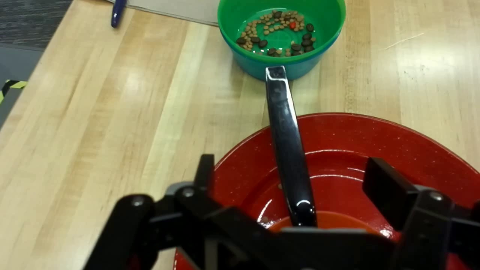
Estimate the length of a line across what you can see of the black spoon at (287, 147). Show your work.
Physical size: about 1.9 cm
Edge pixels: (274, 150), (302, 144)
Apparent size = sqrt((302 - 274)^2 + (150 - 144)^2) = 29 px
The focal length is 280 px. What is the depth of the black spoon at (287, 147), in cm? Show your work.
Depth = focal length * physical size / apparent size = 280 * 1.9 / 29 = 18.3 cm
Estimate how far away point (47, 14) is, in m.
1.853
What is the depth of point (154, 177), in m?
0.266
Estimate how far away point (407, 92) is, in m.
0.277
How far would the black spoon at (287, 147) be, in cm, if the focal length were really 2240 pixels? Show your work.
Depth = focal length * physical size / apparent size = 2240 * 1.9 / 29 = 146.8 cm
